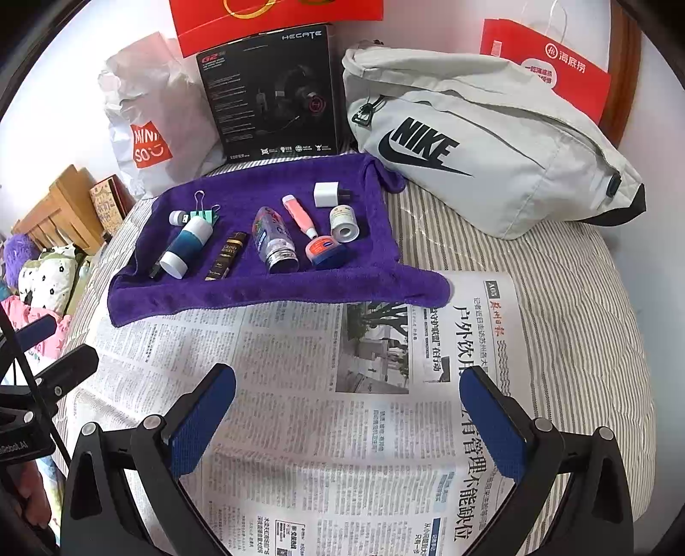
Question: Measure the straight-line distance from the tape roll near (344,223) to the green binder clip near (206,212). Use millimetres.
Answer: 194 mm.

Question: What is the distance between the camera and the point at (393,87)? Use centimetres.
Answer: 27.1 cm.

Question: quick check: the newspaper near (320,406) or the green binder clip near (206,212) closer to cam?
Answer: The newspaper.

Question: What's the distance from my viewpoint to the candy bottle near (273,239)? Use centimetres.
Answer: 24.5 cm.

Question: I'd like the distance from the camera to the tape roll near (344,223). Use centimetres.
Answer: 26.1 cm.

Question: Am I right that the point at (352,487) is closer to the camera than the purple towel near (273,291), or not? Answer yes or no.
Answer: Yes.

